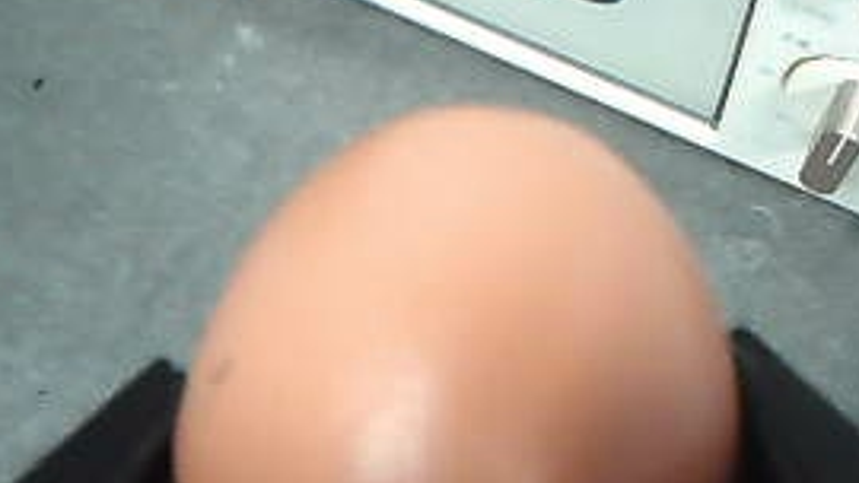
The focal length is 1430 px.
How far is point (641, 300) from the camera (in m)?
0.098
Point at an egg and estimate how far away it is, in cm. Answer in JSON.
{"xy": [459, 427], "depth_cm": 9.1}
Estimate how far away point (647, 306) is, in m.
0.098
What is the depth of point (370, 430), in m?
0.092
